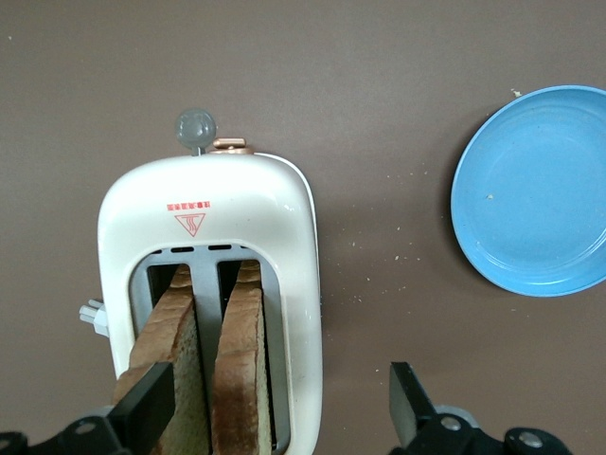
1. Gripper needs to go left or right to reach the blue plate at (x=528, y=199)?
right
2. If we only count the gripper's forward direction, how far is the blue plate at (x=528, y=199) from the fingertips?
205 mm
